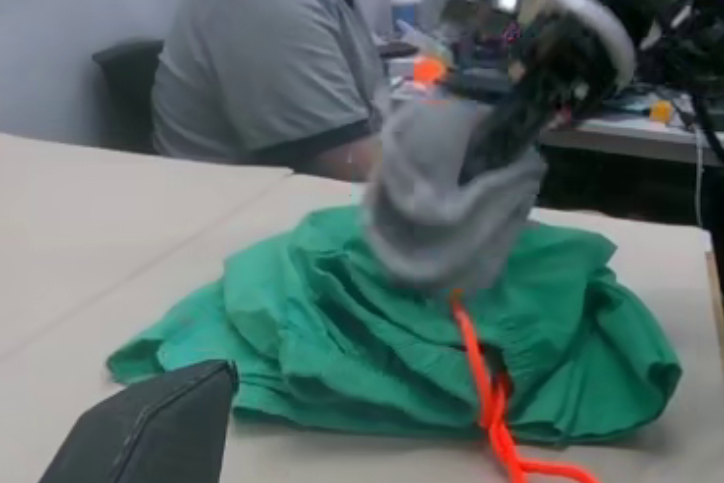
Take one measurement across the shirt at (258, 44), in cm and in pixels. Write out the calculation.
True size ≈ 25.1 cm
Edge pixels: (168, 37), (377, 55)
Size in the image = sqrt((377 - 168)^2 + (55 - 37)^2) = 210 px
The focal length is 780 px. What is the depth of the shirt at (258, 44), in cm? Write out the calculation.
Depth = focal length * true size / size in the image = 780 * 25.1 / 210 = 93.2 cm
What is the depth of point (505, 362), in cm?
37.6
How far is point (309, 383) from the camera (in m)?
0.360
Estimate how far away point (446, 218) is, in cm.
39.4
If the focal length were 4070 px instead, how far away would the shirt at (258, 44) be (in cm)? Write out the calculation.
Depth = focal length * true size / size in the image = 4070 * 25.1 / 210 = 486.5 cm
